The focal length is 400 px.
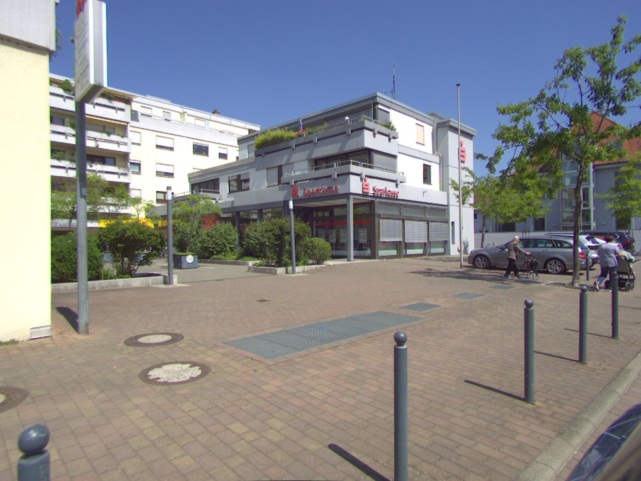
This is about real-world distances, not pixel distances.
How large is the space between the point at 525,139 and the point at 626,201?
20512 millimetres

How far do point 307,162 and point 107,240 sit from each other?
15.9 meters

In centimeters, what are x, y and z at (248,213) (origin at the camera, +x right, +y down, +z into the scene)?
(-561, -200, 3060)

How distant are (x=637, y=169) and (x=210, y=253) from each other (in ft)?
111

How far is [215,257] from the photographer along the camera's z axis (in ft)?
81.6

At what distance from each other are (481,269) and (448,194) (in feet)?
41.8

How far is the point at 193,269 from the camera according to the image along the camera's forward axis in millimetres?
19629

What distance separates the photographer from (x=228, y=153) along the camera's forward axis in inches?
1776

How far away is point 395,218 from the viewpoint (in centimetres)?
2368

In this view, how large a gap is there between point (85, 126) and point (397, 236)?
2004cm

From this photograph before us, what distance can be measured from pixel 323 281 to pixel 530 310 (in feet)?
19.4

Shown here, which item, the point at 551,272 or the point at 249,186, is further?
the point at 249,186

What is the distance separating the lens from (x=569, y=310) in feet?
27.6

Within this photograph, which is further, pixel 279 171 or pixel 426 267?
pixel 279 171

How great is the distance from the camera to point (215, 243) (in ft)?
84.0

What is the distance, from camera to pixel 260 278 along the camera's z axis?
14409mm

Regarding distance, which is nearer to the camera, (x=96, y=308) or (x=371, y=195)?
(x=96, y=308)

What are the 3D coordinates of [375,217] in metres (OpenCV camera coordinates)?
(3.09, -1.22, 22.48)

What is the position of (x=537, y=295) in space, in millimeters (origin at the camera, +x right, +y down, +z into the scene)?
(5387, 1316, 10304)

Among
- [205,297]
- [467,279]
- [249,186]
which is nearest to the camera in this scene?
[205,297]

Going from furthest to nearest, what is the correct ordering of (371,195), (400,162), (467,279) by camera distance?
1. (400,162)
2. (371,195)
3. (467,279)

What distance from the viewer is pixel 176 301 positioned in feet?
28.0

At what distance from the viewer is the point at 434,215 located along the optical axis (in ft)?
91.1
